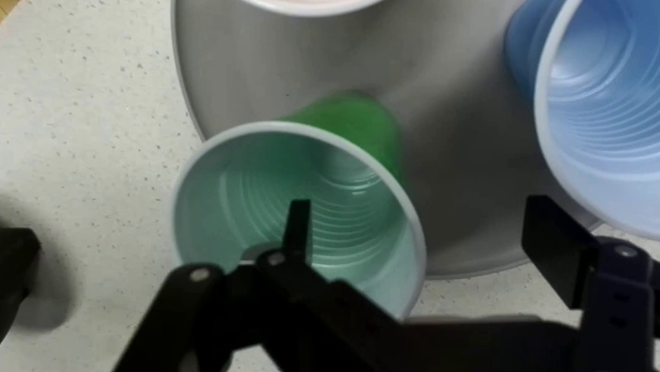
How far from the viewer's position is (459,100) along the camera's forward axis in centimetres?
24.1

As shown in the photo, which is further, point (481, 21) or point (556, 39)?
point (481, 21)

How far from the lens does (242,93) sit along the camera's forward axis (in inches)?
10.29

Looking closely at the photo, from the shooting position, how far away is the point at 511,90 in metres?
0.234

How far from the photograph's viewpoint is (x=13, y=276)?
1.033 ft

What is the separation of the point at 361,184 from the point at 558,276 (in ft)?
0.423

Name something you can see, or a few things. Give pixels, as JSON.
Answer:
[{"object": "green cup", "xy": [361, 123]}]

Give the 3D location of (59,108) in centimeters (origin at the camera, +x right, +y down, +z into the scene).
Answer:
(-17.7, -5.1, 29.6)

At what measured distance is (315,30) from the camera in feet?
0.792

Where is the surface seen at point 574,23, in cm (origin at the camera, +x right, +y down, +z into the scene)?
(11.9, -7.9, 21.6)

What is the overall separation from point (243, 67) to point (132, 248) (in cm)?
16.4

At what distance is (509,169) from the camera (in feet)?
0.820

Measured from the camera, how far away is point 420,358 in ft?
0.252

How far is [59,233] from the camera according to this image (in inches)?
13.29

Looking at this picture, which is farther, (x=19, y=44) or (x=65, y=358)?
(x=65, y=358)

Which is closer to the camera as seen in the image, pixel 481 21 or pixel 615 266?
pixel 615 266

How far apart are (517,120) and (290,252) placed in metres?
0.170
